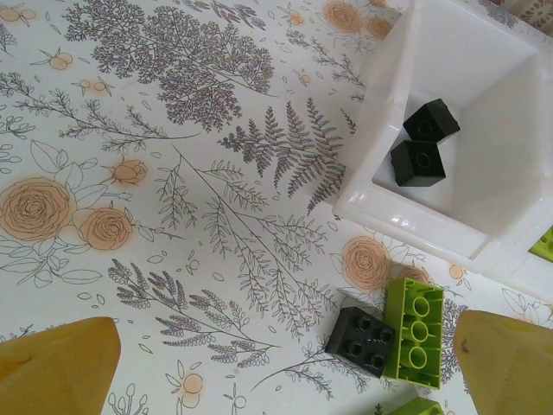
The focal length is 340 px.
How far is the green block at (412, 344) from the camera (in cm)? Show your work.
Physical span: about 6.3 cm
Edges: (411, 382), (415, 281)
Apparent span = sqrt((415 - 411)^2 + (382 - 281)^2) = 101 px
Depth = focal length * physical span / apparent span = 340 * 6.3 / 101 = 21.2 cm
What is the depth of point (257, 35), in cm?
28.7
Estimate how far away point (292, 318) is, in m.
0.22
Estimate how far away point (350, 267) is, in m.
0.24
